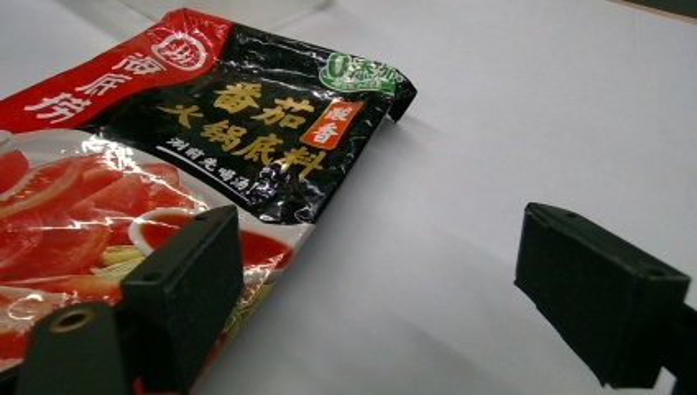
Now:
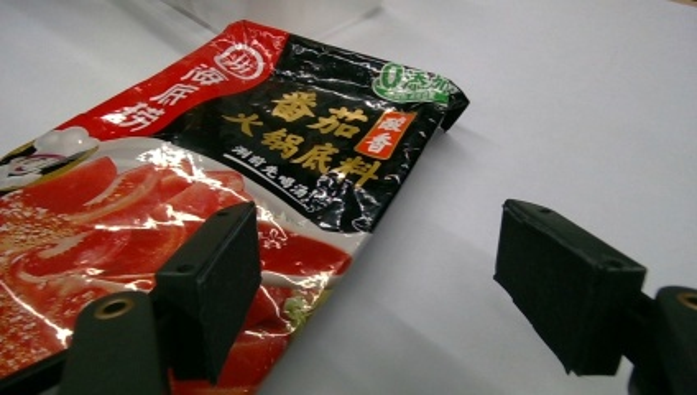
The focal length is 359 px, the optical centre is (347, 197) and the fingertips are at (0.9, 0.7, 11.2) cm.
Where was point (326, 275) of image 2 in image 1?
[265, 269]
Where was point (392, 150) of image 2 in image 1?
[337, 140]
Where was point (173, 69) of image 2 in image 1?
[104, 58]
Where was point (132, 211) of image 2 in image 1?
[45, 209]
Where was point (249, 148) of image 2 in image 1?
[185, 140]
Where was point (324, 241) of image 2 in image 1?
[264, 233]
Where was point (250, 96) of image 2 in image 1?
[190, 87]
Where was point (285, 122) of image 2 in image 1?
[227, 114]
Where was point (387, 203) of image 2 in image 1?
[331, 193]
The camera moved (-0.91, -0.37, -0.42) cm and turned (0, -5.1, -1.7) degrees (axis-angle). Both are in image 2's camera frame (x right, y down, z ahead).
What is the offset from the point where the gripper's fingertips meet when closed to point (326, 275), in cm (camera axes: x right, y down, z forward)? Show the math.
In image 1: (265, 269)
Lens distortion: small
Corrected for the turn = (265, 269) rotated by (0, 5.1, 1.7) degrees = (296, 266)
Parallax in x = 296 - 326 = -30 px
Pixels from centre = 296 - 347 = -51 px
Depth = (focal length * move right - pixels from centre * move ahead) / parallax = (359 * (-0.91) - (-51) * (-0.42)) / (-30) = (-326.69 - 21.42) / (-30) = -348.11 / (-30) = 11.6 cm
Right of the camera = (x - centre x) * depth / focal length = (326 - 347) * 11.6 / 359 = -0.7 cm
Down from the camera = (y - centre y) * depth / focal length = (275 - 197) * 11.6 / 359 = 2.5 cm
From the fingertips = (right, down, depth) - fingertips = (-0.7, 2.5, 11.6) - (0.9, 0.7, 11.2) = (-1.6, 1.8, 0.4) cm
Between the fingers? no
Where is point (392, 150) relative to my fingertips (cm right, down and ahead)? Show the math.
In image 1: (337, 140)
Lens distortion: small
Corrected for the turn = (337, 140) rotated by (0, 5.1, 1.7) degrees = (371, 140)
Parallax in x = 371 - 392 = -21 px
Pixels from centre = 371 - 347 = 24 px
Depth = (focal length * move right - pixels from centre * move ahead) / parallax = (359 * (-0.91) - 24 * (-0.42)) / (-21) = (-326.69 - (-10.08)) / (-21) = -316.61 / (-21) = 15.1 cm
Right of the camera = (x - centre x) * depth / focal length = (392 - 347) * 15.1 / 359 = 1.9 cm
Down from the camera = (y - centre y) * depth / focal length = (150 - 197) * 15.1 / 359 = -2.0 cm
From the fingertips = (right, down, depth) - fingertips = (1.9, -2.0, 15.1) - (0.9, 0.7, 11.2) = (1.0, -2.7, 3.9) cm
Between the fingers? no
